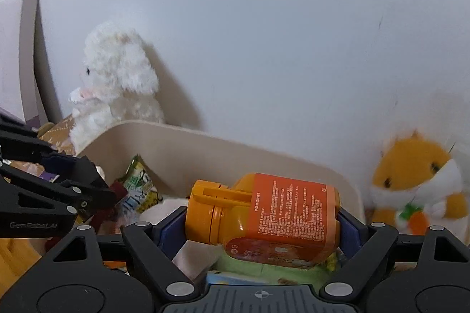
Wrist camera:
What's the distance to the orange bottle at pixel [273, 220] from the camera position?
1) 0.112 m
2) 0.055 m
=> 1
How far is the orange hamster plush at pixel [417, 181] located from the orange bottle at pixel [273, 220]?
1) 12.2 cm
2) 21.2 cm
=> 2
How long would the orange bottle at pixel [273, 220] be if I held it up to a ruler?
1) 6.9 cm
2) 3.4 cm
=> 1
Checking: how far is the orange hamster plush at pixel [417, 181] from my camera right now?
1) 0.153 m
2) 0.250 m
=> 2
